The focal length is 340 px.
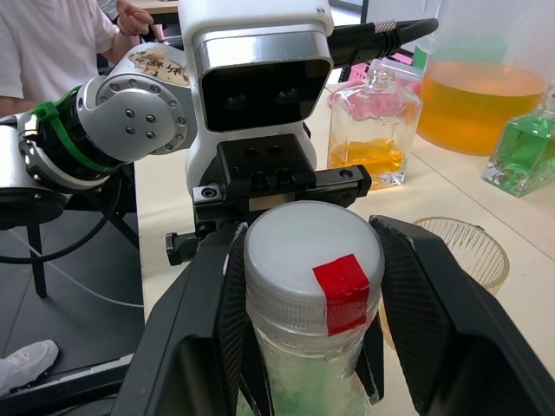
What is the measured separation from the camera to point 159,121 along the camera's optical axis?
0.205 m

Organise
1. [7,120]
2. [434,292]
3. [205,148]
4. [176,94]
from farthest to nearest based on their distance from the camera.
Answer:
[7,120] → [176,94] → [205,148] → [434,292]

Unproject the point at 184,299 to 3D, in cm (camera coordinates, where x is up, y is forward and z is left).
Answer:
(-1.8, 6.3, 1.8)

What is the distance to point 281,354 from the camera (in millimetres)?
93

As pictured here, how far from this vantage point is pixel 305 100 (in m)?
0.122

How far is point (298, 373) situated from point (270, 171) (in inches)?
2.83

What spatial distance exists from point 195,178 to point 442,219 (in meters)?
0.191

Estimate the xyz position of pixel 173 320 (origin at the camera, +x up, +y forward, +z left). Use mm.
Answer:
(-21, 60, 19)

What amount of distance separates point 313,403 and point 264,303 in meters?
0.048

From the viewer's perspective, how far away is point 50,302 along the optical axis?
121.3 centimetres

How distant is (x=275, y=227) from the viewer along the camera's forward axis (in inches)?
3.59

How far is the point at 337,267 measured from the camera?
3.15 inches

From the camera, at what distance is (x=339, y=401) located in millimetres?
109

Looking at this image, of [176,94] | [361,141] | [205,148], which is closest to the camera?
[205,148]

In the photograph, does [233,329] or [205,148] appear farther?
[205,148]

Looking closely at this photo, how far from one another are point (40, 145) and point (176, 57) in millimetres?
109

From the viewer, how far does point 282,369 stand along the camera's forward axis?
99 millimetres

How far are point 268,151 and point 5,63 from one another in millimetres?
1014

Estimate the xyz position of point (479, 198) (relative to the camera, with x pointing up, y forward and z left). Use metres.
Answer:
(0.008, 0.423, -0.252)

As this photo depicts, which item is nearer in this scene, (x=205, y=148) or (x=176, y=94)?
(x=205, y=148)

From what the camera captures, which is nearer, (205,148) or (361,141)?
(205,148)

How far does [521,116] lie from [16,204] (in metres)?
0.518

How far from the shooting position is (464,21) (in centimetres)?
44.9
